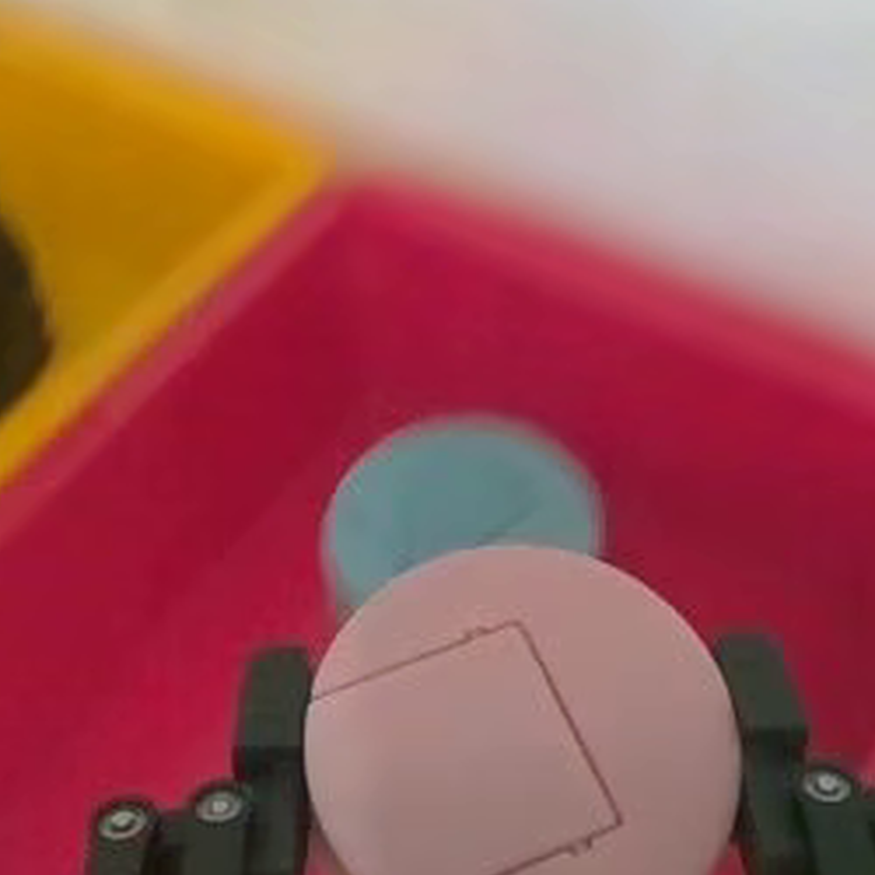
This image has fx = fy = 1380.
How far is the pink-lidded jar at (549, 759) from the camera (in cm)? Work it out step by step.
Physical size ≈ 4.7 cm
Edges: (305, 773), (739, 749)
Size in pixels = sqrt((739 - 305)^2 + (773 - 749)^2) = 435 px
Depth = focal length * physical size / size in pixels = 1380 * 4.7 / 435 = 14.9 cm
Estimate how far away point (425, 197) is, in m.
0.341
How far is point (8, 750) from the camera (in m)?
0.291
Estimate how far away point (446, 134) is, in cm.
38.0
